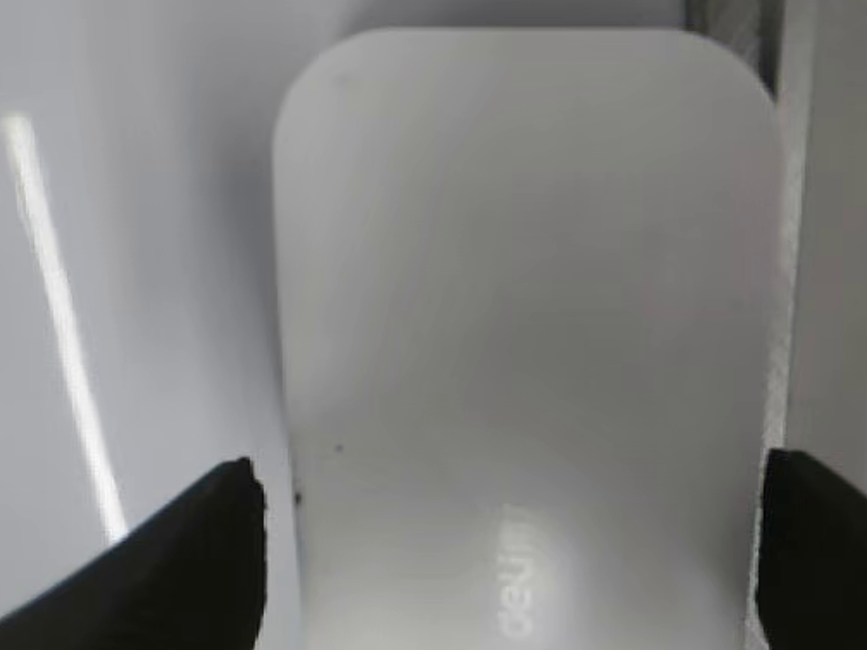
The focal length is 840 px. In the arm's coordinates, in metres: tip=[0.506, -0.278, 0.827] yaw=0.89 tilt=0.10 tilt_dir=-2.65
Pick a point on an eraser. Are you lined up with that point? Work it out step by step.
Eraser: pixel (523, 400)
Where the gripper would land: (507, 511)
Gap right in the image ≈ 0.003 m
Gap up in the image ≈ 0.018 m
Image right, in the arm's axes = (cos(yaw), sin(yaw)) = (cos(0.89), sin(0.89)) = (0.629, 0.777)
Image up, in the arm's axes = (-sin(yaw), cos(yaw)) = (-0.777, 0.629)
Move = gap right * image right + gap up * image up = 0.003 * (0.629, 0.777) + 0.018 * (-0.777, 0.629) = (-0.012, 0.014) m
Goal = tip + move = (0.506, -0.278) + (-0.012, 0.014) = (0.494, -0.264) m
Length of the move = sqrt((-0.012)^2 + 0.014^2) = 0.018 m
Lined up (within 0.02 m)? 0.018 < 0.02, so yes
